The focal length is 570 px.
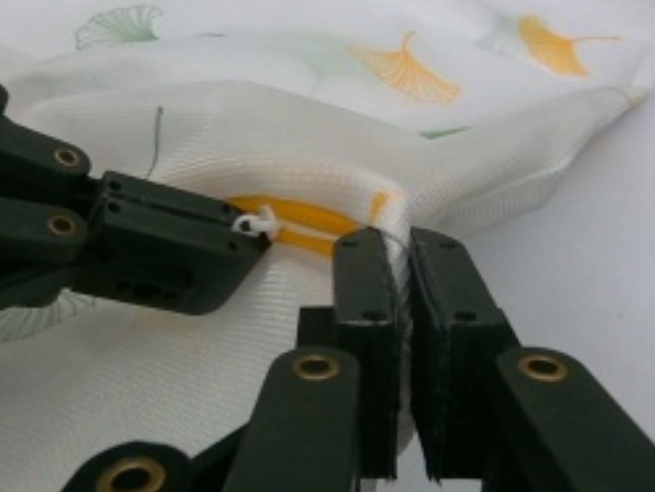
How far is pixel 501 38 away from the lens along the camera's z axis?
29.8cm

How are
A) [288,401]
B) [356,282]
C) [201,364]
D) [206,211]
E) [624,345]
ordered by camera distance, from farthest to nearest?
[624,345] → [201,364] → [206,211] → [356,282] → [288,401]

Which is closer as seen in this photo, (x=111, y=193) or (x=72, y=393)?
(x=111, y=193)

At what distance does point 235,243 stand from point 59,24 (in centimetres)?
21.4

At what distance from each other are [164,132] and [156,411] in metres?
0.10

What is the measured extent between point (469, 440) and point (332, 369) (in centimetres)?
2.4

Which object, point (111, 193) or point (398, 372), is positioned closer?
point (398, 372)

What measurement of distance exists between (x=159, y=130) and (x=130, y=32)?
102 mm

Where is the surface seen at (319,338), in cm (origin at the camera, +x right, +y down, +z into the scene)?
(-0.1, 1.3, 8.3)

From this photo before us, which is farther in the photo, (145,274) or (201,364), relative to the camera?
(201,364)

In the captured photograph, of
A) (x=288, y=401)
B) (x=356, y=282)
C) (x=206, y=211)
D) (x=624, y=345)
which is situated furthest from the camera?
(x=624, y=345)

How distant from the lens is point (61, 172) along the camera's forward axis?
121mm

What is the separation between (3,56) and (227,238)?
19.9cm

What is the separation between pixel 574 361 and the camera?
71 millimetres

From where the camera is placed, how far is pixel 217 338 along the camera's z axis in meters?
0.15

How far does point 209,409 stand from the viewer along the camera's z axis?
142mm

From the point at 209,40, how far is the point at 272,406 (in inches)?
9.57

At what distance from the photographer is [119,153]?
0.671 feet

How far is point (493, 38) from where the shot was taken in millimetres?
297

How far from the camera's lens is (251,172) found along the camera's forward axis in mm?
137

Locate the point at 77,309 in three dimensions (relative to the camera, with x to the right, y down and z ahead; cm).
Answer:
(-7.8, 2.0, 18.1)

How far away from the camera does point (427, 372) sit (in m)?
0.08

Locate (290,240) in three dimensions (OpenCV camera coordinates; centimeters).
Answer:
(-0.8, -0.1, 13.3)
